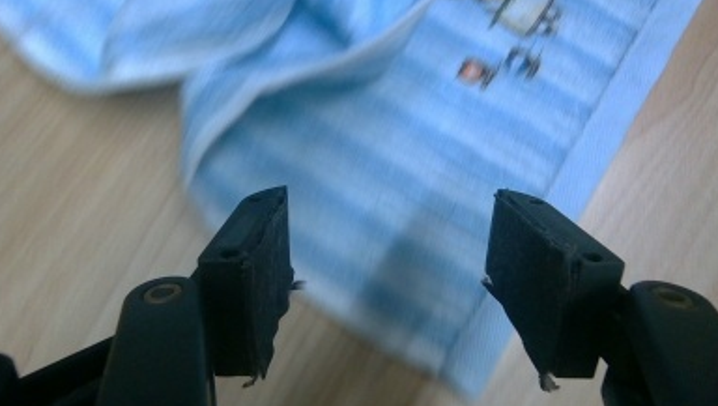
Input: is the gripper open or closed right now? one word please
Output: open
Input: So how far away from us is the cloth at x=425, y=122 in this picture? Answer in a sentence.
Output: The distance between the lens and the cloth at x=425, y=122 is 147 mm.
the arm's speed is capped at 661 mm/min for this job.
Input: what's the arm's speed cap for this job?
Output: 661 mm/min
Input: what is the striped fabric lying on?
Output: it's lying on a light wood-look surface.
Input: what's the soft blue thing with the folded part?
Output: it's a piece of cloth, maybe a towel.
